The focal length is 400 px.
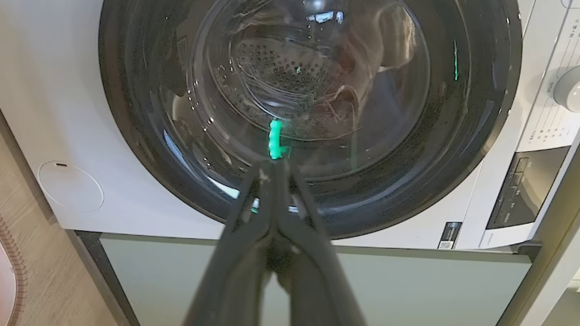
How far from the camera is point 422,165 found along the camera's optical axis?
0.516m

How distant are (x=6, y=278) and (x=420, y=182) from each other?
517 mm

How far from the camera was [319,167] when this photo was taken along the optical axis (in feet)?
1.853

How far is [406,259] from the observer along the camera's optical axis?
70.0 centimetres

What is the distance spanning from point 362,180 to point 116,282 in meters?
0.600

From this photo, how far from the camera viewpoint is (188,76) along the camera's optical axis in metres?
0.479

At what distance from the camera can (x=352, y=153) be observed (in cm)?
54.7

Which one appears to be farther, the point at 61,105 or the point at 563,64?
the point at 61,105

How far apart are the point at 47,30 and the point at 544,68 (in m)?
0.587

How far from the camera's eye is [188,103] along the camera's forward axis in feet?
1.630

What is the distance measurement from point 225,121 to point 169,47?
12.8 cm

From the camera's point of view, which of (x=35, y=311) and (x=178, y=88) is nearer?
(x=178, y=88)

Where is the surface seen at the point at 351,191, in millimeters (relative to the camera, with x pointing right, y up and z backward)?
(85, -38, -560)

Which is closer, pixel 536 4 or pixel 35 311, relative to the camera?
pixel 536 4

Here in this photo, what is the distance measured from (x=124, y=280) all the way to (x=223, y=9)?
2.107 ft

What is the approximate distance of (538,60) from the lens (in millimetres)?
427

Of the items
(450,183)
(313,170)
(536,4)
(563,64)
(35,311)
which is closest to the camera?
(536,4)

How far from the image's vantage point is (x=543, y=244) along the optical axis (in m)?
0.644

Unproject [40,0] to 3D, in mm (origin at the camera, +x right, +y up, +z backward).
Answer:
(-295, 191, -439)

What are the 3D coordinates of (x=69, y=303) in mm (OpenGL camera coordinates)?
(-450, -287, -822)

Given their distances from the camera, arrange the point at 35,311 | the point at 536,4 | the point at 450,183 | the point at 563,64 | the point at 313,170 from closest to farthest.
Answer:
the point at 536,4, the point at 563,64, the point at 450,183, the point at 313,170, the point at 35,311

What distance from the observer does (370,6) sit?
42.2 centimetres

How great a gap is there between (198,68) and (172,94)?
0.152ft
